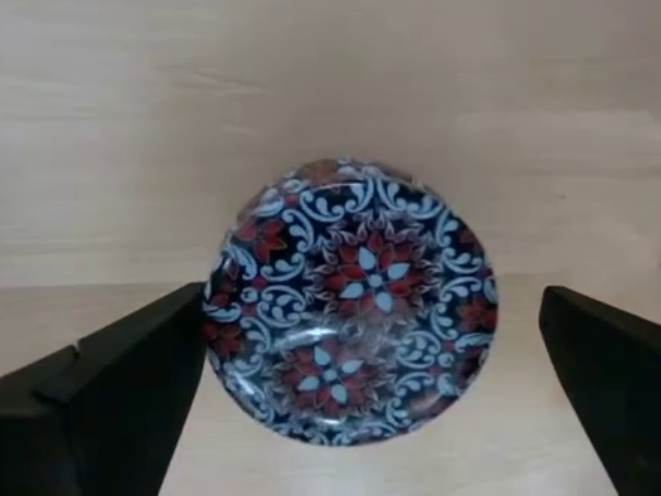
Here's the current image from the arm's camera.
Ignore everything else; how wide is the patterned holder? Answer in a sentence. Measured across, the patterned holder comes to 6.0cm.
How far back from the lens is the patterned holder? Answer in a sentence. The estimated depth of the patterned holder from the camera is 9.6cm.
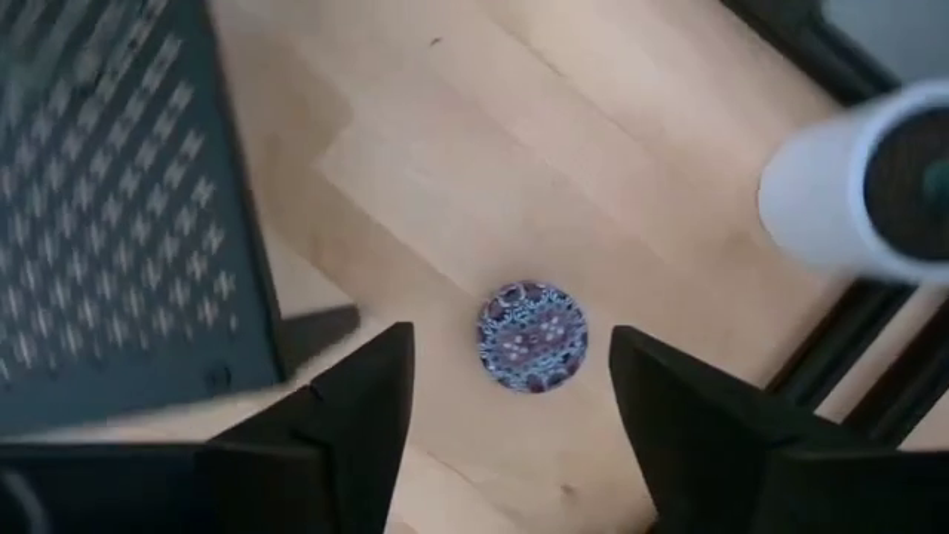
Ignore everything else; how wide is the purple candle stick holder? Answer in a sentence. Measured across, the purple candle stick holder comes to 6.0cm.
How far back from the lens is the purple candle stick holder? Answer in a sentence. The estimated depth of the purple candle stick holder from the camera is 26.2cm.
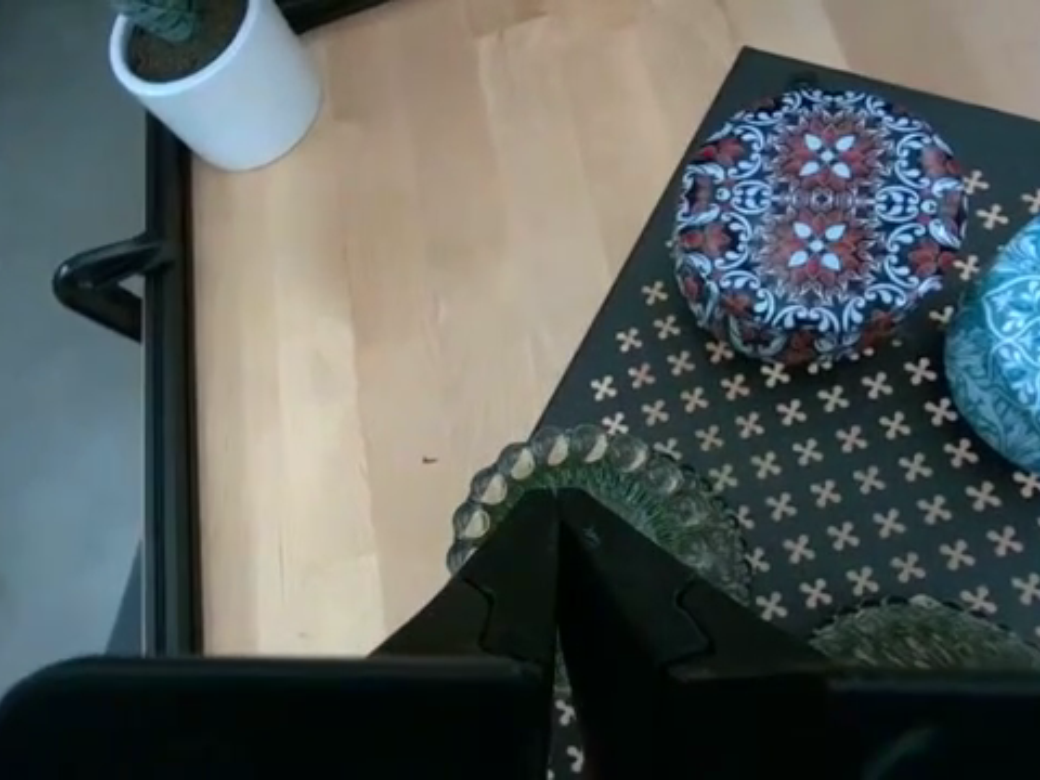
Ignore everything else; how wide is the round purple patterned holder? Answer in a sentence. Measured across, the round purple patterned holder comes to 6.0cm.
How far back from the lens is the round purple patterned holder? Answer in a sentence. The estimated depth of the round purple patterned holder from the camera is 15.7cm.
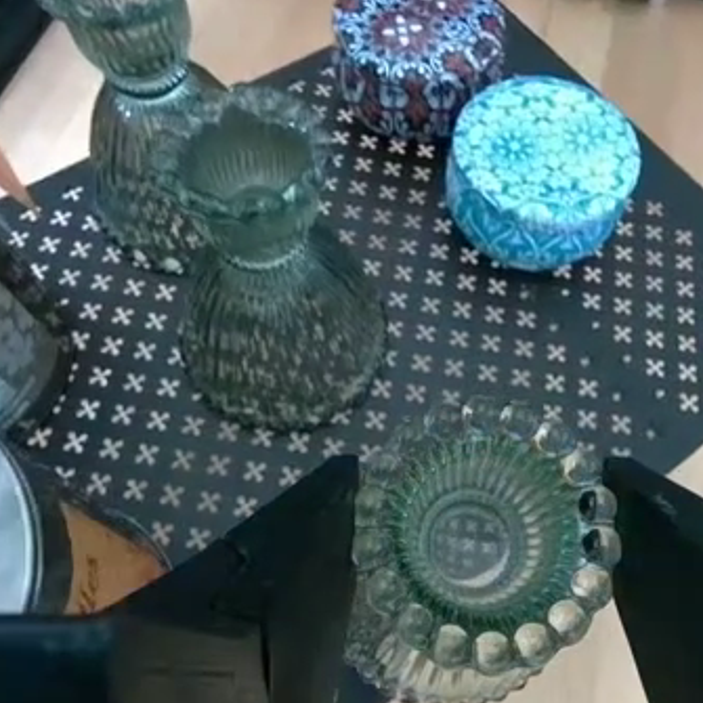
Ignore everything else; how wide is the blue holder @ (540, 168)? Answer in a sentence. Measured across, the blue holder @ (540, 168) comes to 6.0cm.
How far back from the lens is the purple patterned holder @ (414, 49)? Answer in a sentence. The estimated depth of the purple patterned holder @ (414, 49) from the camera is 23.1cm.
